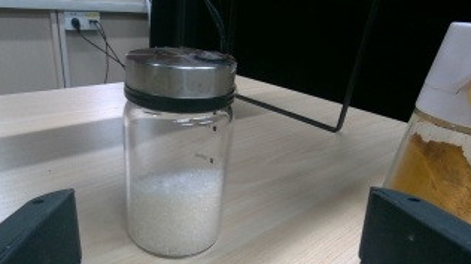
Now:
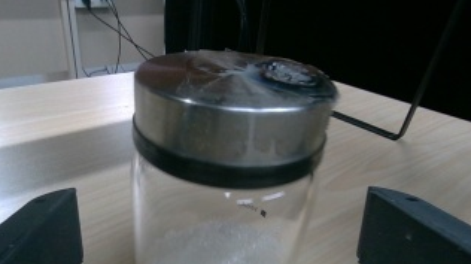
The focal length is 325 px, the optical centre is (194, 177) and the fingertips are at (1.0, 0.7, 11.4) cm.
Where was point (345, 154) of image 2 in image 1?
[291, 141]
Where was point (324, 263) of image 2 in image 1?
[261, 205]
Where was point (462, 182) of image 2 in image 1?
[378, 159]
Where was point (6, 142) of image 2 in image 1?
[18, 132]
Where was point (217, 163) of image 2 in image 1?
[169, 97]
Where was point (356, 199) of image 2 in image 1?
[295, 168]
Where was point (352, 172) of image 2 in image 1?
[295, 152]
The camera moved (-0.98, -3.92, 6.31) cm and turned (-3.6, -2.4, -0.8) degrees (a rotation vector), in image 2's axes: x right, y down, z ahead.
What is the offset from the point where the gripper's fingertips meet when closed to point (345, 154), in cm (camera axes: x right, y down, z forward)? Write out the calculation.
In image 1: (291, 141)
Lens distortion: small
Corrected for the turn = (291, 141) rotated by (3.6, 2.4, 0.8) degrees = (308, 121)
Parallax in x = 308 - 345 = -37 px
Pixels from centre = 308 - 194 = 114 px
Depth = (focal length * move right - pixels from centre * move ahead) / parallax = (325 * (-0.98) - 114 * 6.31) / (-37) = (-318.5 - 719.34) / (-37) = -1037.84 / (-37) = 28.0 cm
Right of the camera = (x - centre x) * depth / focal length = (345 - 194) * 28.0 / 325 = 13.0 cm
Down from the camera = (y - centre y) * depth / focal length = (154 - 177) * 28.0 / 325 = -2.0 cm
Offset = (right, down, depth) - fingertips = (13.0, -2.0, 28.0) - (1.0, 0.7, 11.4) = (12.0, -2.7, 16.6) cm
Between the fingers? no
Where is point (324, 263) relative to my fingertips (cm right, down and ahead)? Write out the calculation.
In image 1: (261, 205)
Lens distortion: small
Corrected for the turn = (261, 205) rotated by (3.6, 2.4, 0.8) degrees = (275, 186)
Parallax in y = 186 - 263 = -77 px
Pixels from centre = 186 - 177 = 9 px
Depth = (focal length * move down - pixels from centre * move ahead) / parallax = (325 * (-3.92) - 9 * 6.31) / (-77) = (-1274 - 56.79) / (-77) = -1330.79 / (-77) = 17.3 cm
Right of the camera = (x - centre x) * depth / focal length = (324 - 194) * 17.3 / 325 = 6.9 cm
Down from the camera = (y - centre y) * depth / focal length = (263 - 177) * 17.3 / 325 = 4.6 cm
Offset = (right, down, depth) - fingertips = (6.9, 4.6, 17.3) - (1.0, 0.7, 11.4) = (5.9, 3.9, 5.9) cm
Between the fingers? no
